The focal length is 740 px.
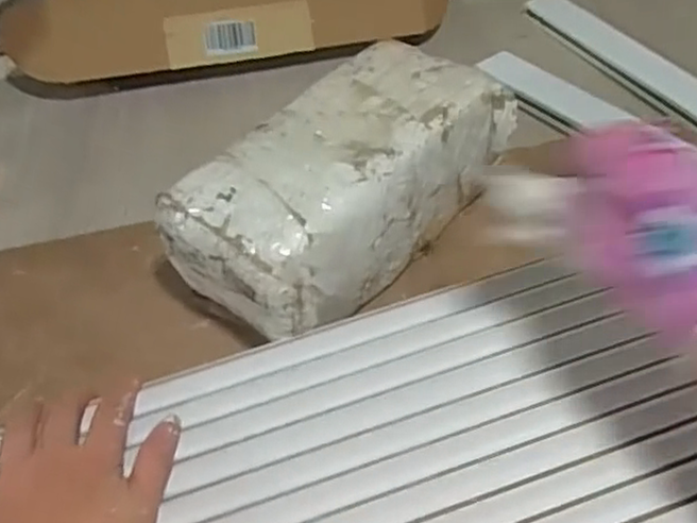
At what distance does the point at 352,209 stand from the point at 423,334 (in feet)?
0.283

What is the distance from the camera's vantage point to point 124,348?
1.676ft

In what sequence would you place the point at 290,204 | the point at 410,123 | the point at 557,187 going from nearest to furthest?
the point at 557,187 < the point at 290,204 < the point at 410,123

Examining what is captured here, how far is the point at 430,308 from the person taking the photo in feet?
1.512

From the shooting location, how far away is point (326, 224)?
1.400ft

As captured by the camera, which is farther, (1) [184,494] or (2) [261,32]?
(2) [261,32]

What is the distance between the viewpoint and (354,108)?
0.494 m

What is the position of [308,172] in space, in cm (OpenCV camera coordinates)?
(-2.4, -5.3, 44.7)

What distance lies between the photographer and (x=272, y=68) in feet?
2.465

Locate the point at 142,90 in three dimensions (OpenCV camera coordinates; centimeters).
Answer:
(-20.4, -16.9, 73.6)

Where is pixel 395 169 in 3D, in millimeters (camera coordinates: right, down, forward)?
(29, -57, 461)

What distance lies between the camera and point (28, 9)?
0.693m

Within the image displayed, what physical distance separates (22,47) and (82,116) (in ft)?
0.267

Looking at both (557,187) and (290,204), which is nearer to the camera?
(557,187)

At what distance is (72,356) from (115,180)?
19.1 cm

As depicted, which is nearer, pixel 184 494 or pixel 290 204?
pixel 184 494

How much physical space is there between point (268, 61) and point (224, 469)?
460 mm

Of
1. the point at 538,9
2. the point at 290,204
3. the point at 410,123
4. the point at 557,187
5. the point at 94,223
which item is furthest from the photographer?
the point at 538,9

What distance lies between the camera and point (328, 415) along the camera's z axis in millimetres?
417

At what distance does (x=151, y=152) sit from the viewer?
2.209ft

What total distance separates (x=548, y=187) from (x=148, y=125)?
1.461 ft

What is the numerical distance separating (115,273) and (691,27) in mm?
642

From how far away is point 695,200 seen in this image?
0.312 m
